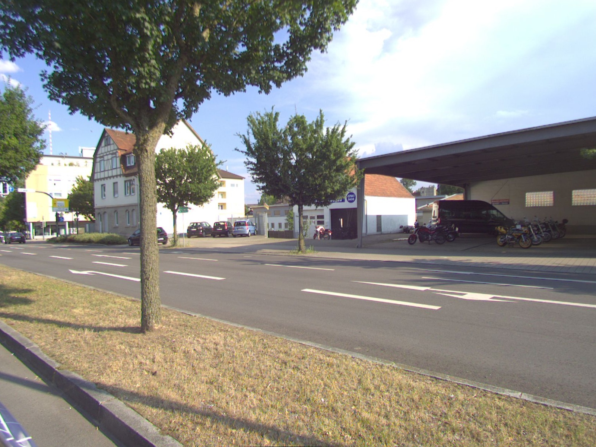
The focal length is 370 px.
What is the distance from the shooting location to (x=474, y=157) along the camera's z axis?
817 inches

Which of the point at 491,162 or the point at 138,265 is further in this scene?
the point at 491,162

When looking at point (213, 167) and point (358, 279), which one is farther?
point (213, 167)

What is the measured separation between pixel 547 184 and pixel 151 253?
117 feet

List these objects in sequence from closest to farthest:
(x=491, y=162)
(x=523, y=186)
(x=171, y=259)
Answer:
(x=171, y=259), (x=491, y=162), (x=523, y=186)

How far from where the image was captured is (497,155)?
2004cm

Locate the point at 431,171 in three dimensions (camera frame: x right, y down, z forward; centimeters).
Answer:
(942, -361, 2667)

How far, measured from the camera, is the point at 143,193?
4.26 m

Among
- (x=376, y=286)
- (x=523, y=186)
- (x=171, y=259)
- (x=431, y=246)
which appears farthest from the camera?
(x=523, y=186)

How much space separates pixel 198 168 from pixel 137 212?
69.8ft

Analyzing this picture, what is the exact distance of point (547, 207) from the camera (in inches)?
1253

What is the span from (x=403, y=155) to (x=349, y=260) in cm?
669

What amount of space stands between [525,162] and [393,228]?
14891 mm

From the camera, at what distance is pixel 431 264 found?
13673mm

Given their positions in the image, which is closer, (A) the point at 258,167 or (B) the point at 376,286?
(B) the point at 376,286

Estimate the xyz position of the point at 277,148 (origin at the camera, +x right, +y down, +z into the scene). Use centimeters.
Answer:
(-107, -379, 1917)

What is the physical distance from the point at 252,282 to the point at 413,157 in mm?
12261

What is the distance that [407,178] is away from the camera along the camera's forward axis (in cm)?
2576

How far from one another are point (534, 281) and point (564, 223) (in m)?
26.9

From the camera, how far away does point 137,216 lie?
4.27 m

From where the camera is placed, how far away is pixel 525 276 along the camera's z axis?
10437 mm

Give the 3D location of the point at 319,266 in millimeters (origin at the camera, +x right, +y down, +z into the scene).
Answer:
(757, 1515, 13462)

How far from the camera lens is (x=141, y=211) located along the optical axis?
13.9ft
